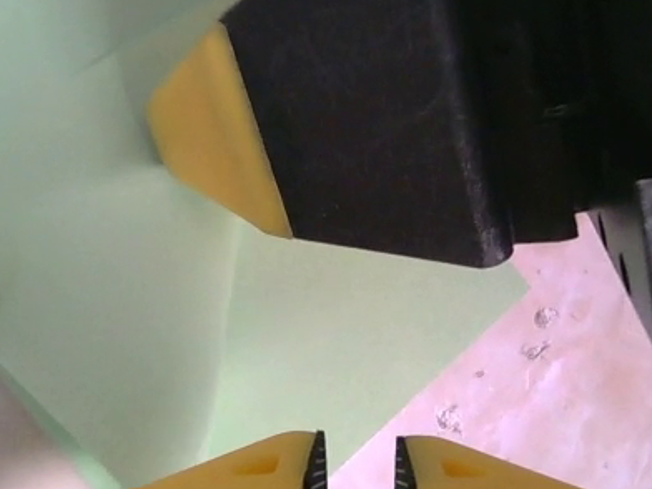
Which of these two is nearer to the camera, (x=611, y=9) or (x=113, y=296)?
(x=611, y=9)

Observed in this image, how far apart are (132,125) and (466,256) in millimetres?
73

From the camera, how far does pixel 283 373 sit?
149mm

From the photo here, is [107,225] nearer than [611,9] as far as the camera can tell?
No

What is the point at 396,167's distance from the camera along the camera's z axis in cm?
9.7

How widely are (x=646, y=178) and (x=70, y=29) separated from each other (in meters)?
0.11

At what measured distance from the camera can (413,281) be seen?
16.9 centimetres

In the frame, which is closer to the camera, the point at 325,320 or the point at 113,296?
the point at 113,296

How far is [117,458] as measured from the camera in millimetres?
130

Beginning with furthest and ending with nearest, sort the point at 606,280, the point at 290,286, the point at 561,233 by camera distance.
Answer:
the point at 606,280, the point at 290,286, the point at 561,233

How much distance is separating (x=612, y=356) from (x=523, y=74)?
0.498 ft

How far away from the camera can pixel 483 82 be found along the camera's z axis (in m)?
0.10

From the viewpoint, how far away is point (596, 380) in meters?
0.21

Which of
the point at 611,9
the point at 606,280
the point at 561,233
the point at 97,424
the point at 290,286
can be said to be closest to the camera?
the point at 611,9

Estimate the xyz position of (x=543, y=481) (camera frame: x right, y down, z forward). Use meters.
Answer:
(0.025, 0.027, 0.074)

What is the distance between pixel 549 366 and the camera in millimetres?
197

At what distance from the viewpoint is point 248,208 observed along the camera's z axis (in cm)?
11.0

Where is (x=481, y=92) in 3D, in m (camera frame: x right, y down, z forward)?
(0.023, -0.022, 0.094)

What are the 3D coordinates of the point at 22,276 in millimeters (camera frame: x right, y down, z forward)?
(-55, 6, 121)

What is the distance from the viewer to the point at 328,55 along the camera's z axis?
3.67 inches

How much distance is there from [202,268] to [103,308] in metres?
0.02

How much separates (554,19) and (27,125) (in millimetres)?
93

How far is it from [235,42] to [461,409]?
121 millimetres
